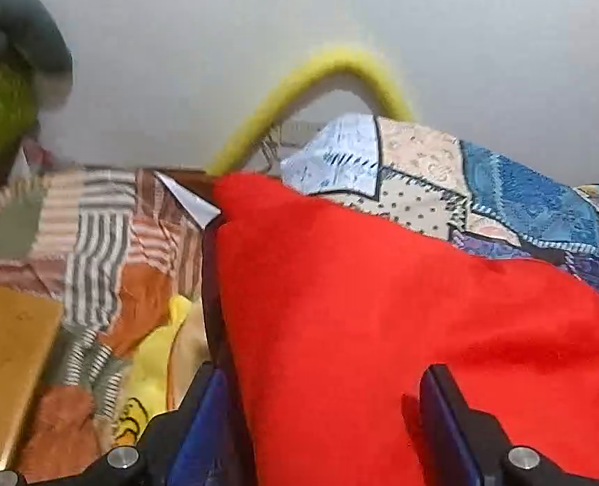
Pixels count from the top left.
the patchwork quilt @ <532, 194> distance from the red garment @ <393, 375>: 56.2 cm
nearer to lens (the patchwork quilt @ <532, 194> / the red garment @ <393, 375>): the red garment
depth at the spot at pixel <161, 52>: 109.2 cm
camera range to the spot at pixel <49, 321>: 44.9 cm
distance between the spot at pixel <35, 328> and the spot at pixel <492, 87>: 128.2 cm
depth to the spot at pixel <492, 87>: 114.7 cm
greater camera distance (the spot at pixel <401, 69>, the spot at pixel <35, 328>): the spot at pixel <401, 69>
